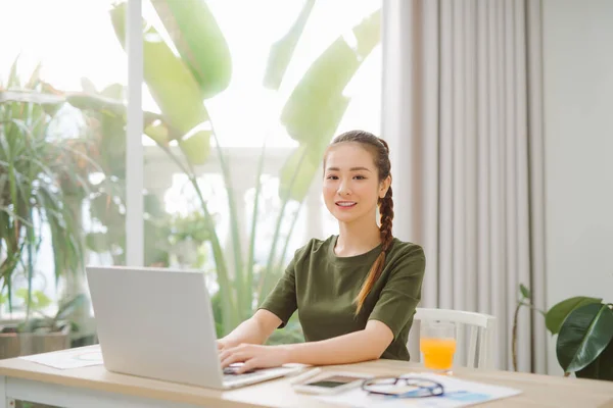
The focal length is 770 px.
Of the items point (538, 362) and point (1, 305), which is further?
point (538, 362)

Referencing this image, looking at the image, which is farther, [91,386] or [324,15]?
[324,15]

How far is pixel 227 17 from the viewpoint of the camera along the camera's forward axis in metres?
4.05

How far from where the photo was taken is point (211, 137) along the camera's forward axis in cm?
398

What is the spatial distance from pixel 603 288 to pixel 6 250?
2327mm

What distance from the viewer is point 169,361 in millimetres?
1353

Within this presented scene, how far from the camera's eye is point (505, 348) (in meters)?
3.34

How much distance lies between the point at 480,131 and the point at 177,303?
7.71ft

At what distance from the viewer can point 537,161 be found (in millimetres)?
3361

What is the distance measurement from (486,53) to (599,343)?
55.5 inches

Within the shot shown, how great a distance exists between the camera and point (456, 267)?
3322 millimetres

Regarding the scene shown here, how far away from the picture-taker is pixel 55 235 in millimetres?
2857

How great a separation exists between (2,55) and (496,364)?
235 centimetres

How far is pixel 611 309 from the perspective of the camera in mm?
2682

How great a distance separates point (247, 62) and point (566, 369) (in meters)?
2.34

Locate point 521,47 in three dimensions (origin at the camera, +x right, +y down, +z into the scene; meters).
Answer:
(0.94, -0.69, 3.37)

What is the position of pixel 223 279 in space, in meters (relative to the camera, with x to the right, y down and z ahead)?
(-0.42, 0.38, 3.85)

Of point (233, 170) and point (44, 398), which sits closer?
point (44, 398)

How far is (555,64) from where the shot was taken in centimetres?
330

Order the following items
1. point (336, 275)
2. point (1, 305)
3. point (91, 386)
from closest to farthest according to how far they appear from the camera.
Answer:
point (91, 386) → point (336, 275) → point (1, 305)

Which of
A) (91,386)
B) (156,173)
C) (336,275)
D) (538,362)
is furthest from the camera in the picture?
(156,173)

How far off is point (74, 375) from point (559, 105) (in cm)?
250

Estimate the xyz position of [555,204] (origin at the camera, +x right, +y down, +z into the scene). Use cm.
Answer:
(107, 0, 331)
